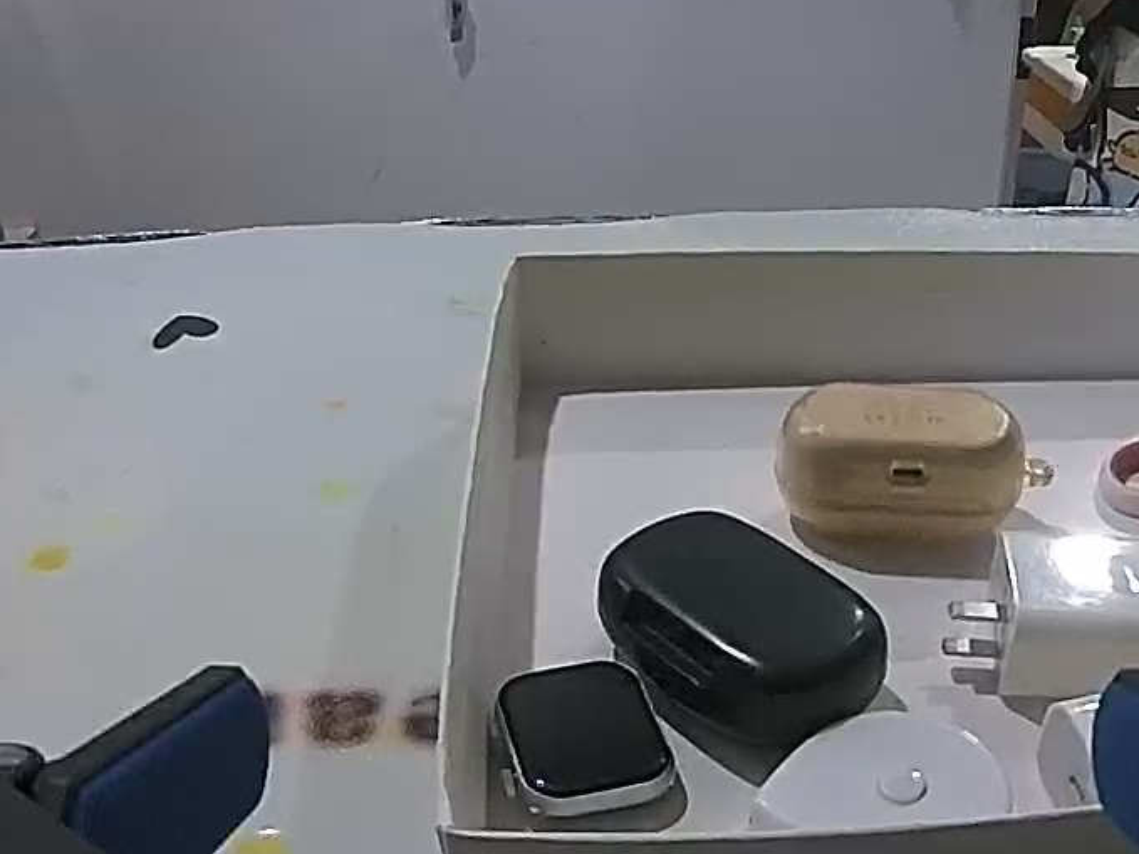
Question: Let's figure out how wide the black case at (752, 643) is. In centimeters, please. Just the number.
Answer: 5.2

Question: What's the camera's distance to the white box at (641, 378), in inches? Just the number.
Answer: 18.3

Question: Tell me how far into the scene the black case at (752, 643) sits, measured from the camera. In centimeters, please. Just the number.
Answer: 29.3

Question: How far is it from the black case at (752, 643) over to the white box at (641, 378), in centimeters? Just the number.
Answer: 18.6

